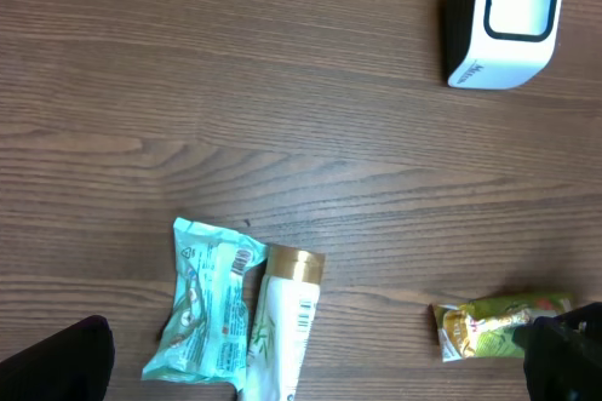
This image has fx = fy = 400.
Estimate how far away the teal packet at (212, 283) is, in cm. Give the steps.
Physical size ≈ 12.2 cm
Edges: (192, 382), (224, 229)
Size in the image = √((224 − 192)² + (382 − 229)²) = 156 px
Distance = focal length × physical size ÷ size in the image = 400 × 12.2 ÷ 156 = 31.3 cm
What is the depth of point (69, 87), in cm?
33.6
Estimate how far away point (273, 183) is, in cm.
36.2
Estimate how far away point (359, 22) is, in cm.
39.7
